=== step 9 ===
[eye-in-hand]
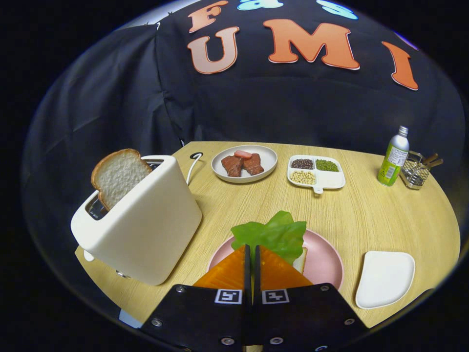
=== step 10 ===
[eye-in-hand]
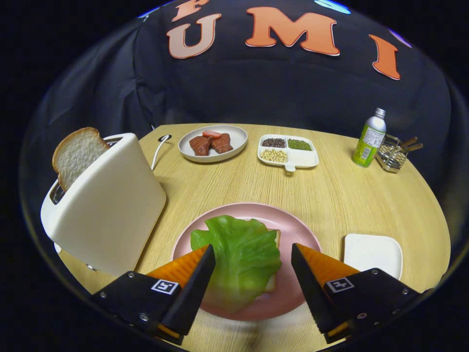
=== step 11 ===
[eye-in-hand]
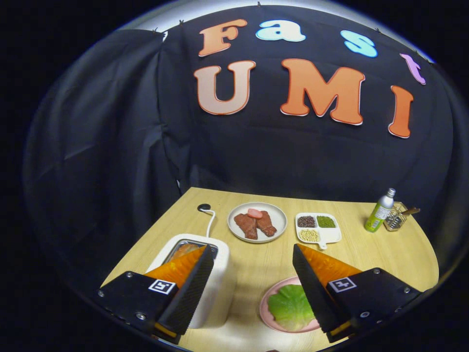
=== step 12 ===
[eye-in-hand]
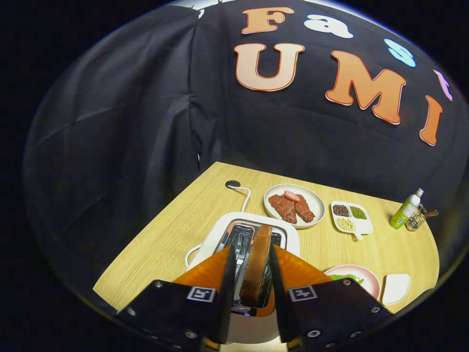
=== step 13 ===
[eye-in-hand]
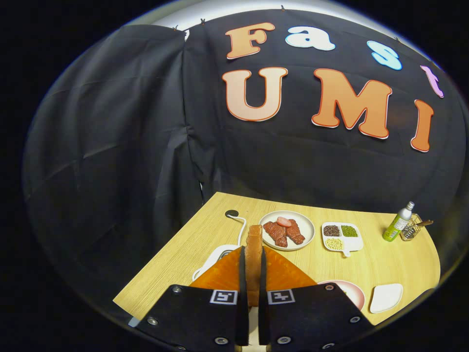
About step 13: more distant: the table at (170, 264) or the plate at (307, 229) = The plate.
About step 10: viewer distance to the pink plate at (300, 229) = 20.8 cm.
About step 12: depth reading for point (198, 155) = 91.4 cm.
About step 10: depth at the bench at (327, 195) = 28.7 cm.
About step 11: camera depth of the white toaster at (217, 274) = 19.2 cm.
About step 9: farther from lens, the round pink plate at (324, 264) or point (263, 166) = Point (263, 166).
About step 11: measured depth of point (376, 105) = 41.2 cm.
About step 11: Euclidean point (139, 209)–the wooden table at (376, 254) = 109.7 cm.
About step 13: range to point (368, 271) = 26.4 cm.
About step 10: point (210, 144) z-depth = 45.0 cm.
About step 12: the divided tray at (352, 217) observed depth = 40.0 cm.
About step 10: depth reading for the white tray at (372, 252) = 15.8 cm.
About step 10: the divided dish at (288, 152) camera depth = 39.7 cm.
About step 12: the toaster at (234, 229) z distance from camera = 20.8 cm.
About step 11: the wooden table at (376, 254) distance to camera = 29.1 cm.
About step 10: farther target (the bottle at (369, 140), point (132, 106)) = Point (132, 106).
